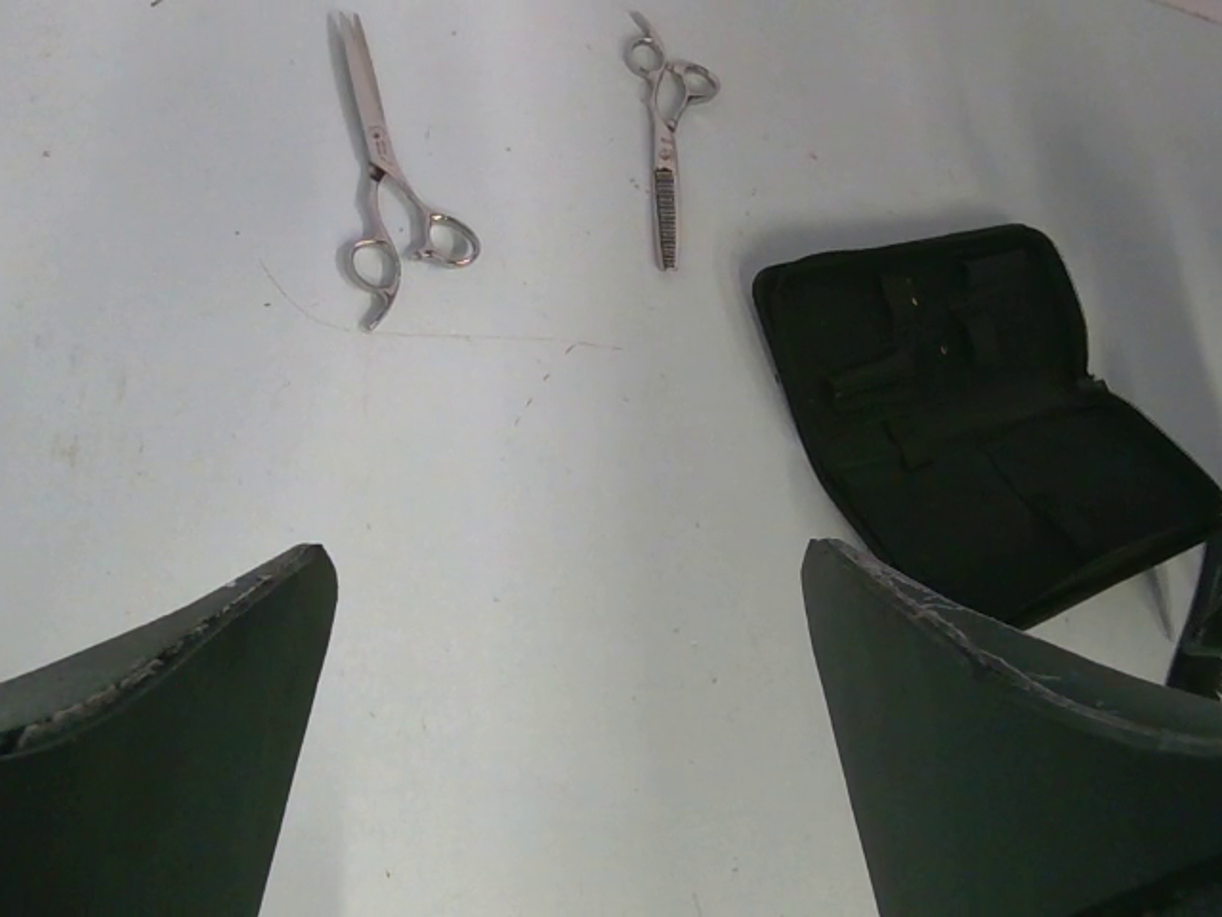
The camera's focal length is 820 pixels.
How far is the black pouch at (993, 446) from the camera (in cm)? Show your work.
Real span ≈ 20.9 cm
Edges: (859, 250), (1093, 593)
Span in pixels = √((1093 - 859)² + (593 - 250)²) = 415 px
Depth = focal length × real span / span in pixels = 820 × 20.9 / 415 = 41.3 cm
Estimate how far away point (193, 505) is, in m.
0.31
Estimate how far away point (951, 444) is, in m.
0.42
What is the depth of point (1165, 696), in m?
0.08
